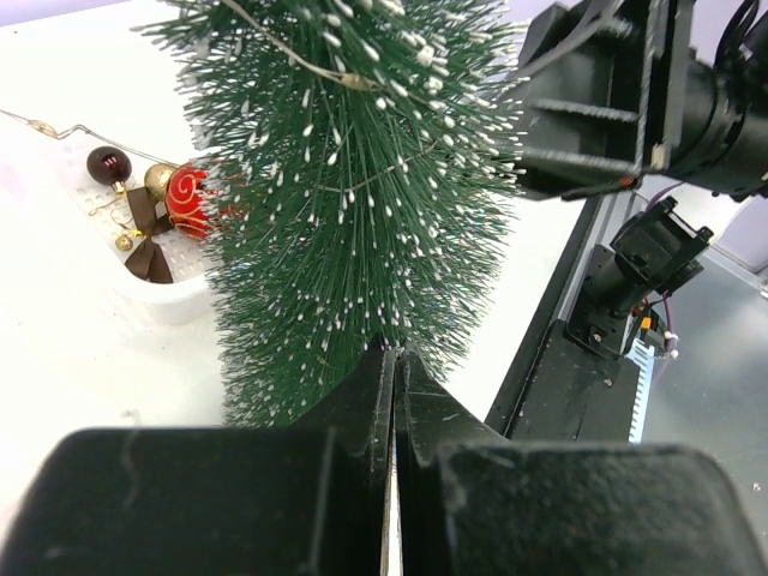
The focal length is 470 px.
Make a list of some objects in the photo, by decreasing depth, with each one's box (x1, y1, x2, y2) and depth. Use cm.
gold ornament ball: [144, 163, 175, 202], 43.7 cm
white plastic container: [0, 126, 211, 329], 43.6 cm
dark brown ornament ball: [86, 146, 132, 186], 43.4 cm
gold ornament ball: [115, 234, 133, 252], 41.5 cm
red ornament ball: [166, 164, 211, 240], 40.7 cm
brown ribbon bow: [125, 187, 173, 283], 40.4 cm
green artificial christmas tree: [144, 0, 521, 425], 13.5 cm

